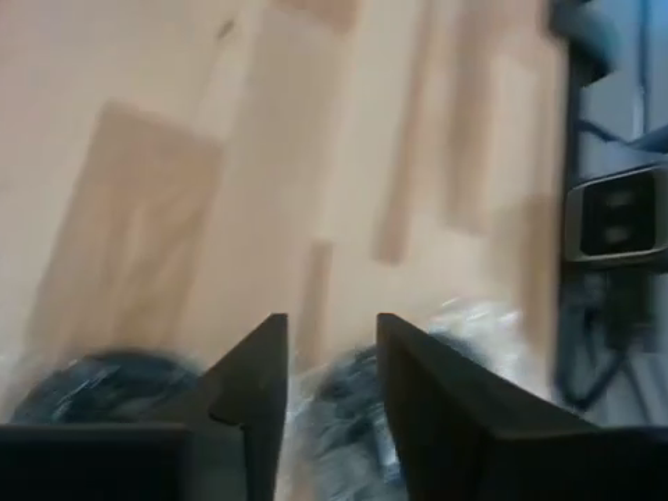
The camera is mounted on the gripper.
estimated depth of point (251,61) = 19 cm
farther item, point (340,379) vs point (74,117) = Point (340,379)
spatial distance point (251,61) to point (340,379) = 13 cm
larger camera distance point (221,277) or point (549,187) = Point (549,187)
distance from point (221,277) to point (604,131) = 26 cm
